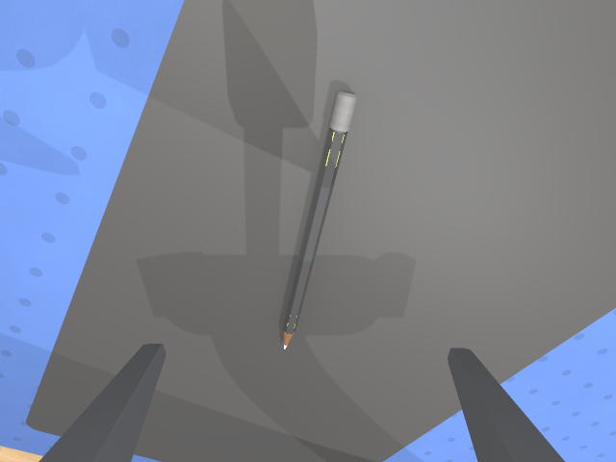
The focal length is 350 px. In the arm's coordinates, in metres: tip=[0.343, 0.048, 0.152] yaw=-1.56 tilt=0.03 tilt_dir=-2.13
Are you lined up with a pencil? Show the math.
Pencil: at (320, 206)
Where the gripper would land: (304, 229)
Error right in the image: about 0.006 m
Error up in the image: about 0.017 m
Image right, in the arm's axes = (cos(yaw), sin(yaw)) = (cos(-1.56), sin(-1.56)) = (0.011, -1.000)
Image up, in the arm's axes = (-sin(yaw), cos(yaw)) = (1.000, 0.011)
Move = error right * image right + error up * image up = 0.006 * (0.011, -1.000) + 0.017 * (1.000, 0.011) = (0.017, -0.006) m
New position = tip + move = (0.343, 0.048) + (0.017, -0.006) = (0.360, 0.042) m
Length of the move = sqrt(0.017^2 + (-0.006)^2) = 0.018 m
Lined up (within 0.02 m)? 0.018 < 0.02, so yes
